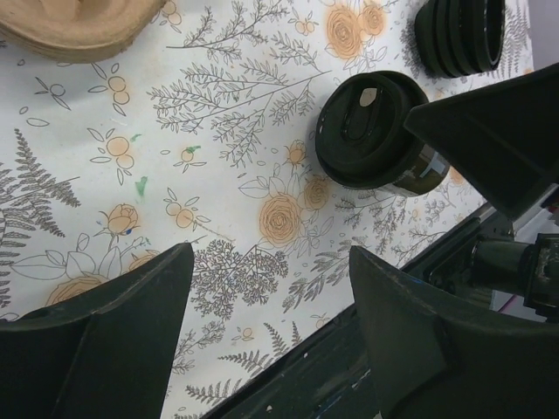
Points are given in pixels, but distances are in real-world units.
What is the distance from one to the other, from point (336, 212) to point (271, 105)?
4.31 inches

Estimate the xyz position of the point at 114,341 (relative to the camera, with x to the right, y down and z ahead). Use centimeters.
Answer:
(-3.7, 3.0, 7.9)

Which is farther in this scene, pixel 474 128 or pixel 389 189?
pixel 389 189

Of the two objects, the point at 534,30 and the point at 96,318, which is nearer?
the point at 96,318

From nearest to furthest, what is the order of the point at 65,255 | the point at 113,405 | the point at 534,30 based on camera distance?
the point at 113,405 → the point at 65,255 → the point at 534,30

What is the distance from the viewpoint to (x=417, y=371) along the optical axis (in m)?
0.080

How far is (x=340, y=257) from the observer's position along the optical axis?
1.021 ft

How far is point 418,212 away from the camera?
370 millimetres

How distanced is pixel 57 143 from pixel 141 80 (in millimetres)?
62

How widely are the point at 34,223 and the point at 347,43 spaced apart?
274mm

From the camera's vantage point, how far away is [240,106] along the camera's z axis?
0.247m

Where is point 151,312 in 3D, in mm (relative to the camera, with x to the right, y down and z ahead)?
(-36, 30, 102)

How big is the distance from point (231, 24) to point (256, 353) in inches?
9.67

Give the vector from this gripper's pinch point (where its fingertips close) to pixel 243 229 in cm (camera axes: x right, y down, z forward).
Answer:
(-2.0, -0.6, 10.6)

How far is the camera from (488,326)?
6.5cm

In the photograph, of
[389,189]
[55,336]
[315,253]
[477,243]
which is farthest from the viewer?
[477,243]

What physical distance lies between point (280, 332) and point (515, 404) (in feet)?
0.785

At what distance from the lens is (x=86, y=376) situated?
0.067 m

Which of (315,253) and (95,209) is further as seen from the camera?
(315,253)

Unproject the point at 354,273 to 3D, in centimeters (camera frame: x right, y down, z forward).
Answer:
(3.4, 2.5, 14.3)

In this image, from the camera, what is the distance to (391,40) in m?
0.329

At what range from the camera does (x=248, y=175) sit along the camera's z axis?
25.4 centimetres

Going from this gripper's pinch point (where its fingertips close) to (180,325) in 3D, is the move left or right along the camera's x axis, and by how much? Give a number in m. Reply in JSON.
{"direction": "left", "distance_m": 0.035}

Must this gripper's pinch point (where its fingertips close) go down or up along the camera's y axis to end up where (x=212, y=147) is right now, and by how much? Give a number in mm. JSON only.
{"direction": "up", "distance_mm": 63}

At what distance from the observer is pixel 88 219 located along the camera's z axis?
0.199 meters

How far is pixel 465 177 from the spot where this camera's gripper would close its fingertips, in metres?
0.107

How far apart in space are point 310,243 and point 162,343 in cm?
19.3
